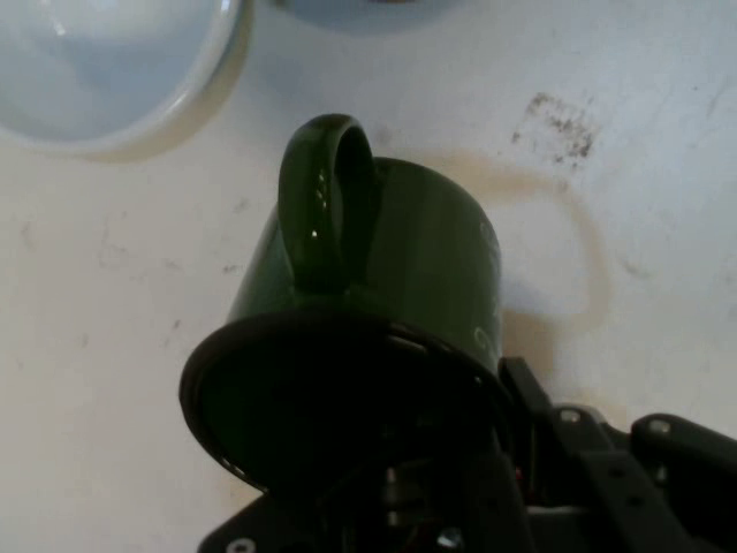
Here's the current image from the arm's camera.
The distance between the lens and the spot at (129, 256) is 37 cm.
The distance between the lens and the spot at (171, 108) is 29 cm.
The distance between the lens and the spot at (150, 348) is 37 cm.
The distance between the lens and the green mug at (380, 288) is 14 cm.
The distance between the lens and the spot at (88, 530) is 40 cm.
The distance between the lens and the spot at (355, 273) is 14 cm.
